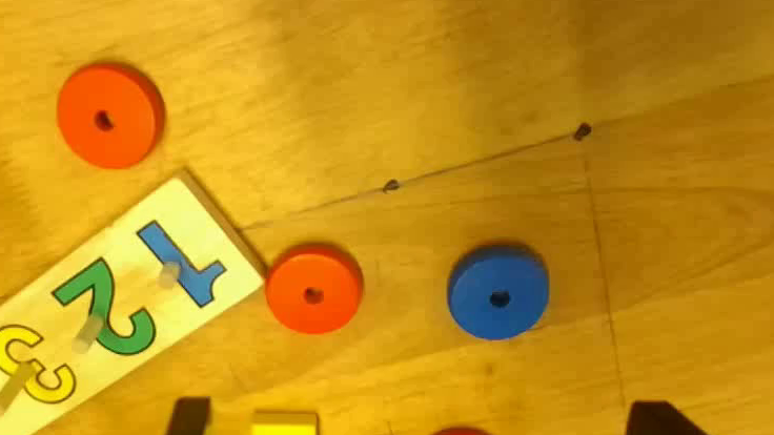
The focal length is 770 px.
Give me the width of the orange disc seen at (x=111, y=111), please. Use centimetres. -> 3.9
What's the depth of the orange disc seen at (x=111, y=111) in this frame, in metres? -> 0.275
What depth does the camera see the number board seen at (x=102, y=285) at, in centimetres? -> 30.5
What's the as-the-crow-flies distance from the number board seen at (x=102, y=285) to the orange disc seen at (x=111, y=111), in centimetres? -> 6.8
